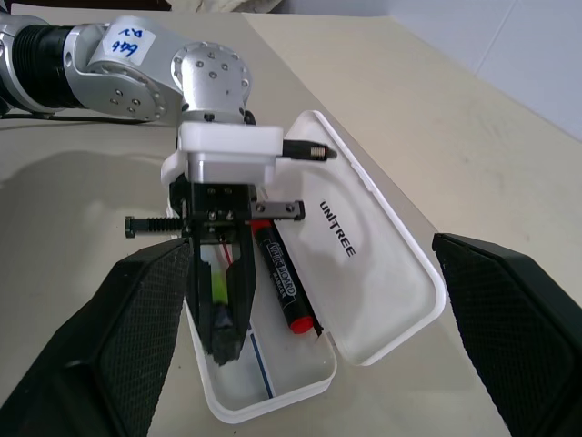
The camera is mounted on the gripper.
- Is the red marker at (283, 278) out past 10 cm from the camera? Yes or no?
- Yes.
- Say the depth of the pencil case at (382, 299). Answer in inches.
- 8.7 in.
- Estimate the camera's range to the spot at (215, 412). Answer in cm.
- 21.7 cm.
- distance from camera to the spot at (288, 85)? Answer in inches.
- 20.1 in.
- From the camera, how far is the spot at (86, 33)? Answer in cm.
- 23.6 cm.
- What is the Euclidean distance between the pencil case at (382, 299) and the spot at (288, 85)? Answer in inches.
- 15.0 in.
